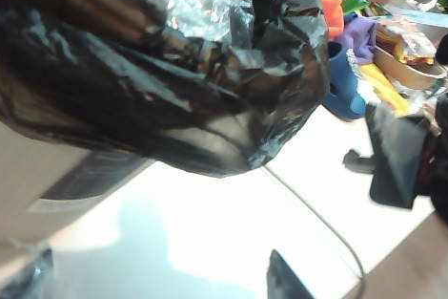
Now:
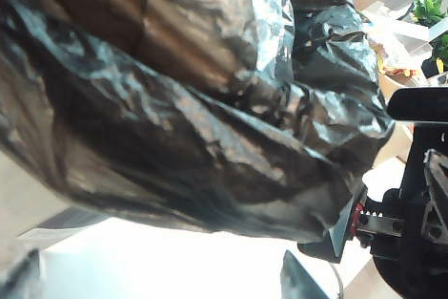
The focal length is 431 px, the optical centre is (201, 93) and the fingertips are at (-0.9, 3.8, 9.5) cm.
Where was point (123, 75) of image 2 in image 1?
[48, 30]
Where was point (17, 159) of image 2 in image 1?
out of view
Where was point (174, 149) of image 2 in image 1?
[91, 83]
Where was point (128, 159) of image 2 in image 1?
[61, 96]
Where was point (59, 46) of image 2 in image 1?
out of view
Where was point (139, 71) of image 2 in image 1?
[61, 26]
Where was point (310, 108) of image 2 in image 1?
[224, 58]
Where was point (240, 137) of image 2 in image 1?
[149, 74]
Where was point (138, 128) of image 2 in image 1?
[63, 69]
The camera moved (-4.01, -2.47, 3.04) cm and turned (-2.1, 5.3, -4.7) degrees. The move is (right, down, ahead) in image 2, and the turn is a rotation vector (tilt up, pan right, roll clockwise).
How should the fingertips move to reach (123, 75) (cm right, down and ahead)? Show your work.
Match in image 1: (48, 30)
Lens distortion: small
Without the rotation = (48, 30) rotated by (2.1, -5.3, 4.7) degrees = (7, -4)
Shift in x = 7 - 123 = -116 px
Pixels from centre = 7 - 201 = -194 px
Depth = (focal length * move right - pixels from centre * move ahead) / shift = (431 * (-4.01) - (-194) * 3.04) / (-116) = (-1728.31 - (-589.76)) / (-116) = -1138.55 / (-116) = 9.8 cm
Right of the camera = (x - centre x) * depth / focal length = (123 - 201) * 9.8 / 431 = -1.8 cm
Down from the camera = (y - centre y) * depth / focal length = (75 - 93) * 9.8 / 431 = -0.4 cm
Offset = (right, down, depth) - fingertips = (-1.8, -0.4, 9.8) - (-0.9, 3.8, 9.5) = (-0.9, -4.2, 0.3) cm
Would the fingertips close on that exact spot? no
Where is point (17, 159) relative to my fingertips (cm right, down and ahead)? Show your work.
Match in image 1: out of view, so can't triangulate
Depth ≈ 10.7 cm
Right of the camera = (x - centre x) * depth / focal length = (17 - 201) * 10.7 / 431 = -4.6 cm
Down from the camera = (y - centre y) * depth / focal length = (159 - 93) * 10.7 / 431 = 1.6 cm
Offset = (right, down, depth) - fingertips = (-4.6, 1.6, 10.7) - (-0.9, 3.8, 9.5) = (-3.7, -2.2, 1.2) cm
Would the fingertips close on that exact spot? no
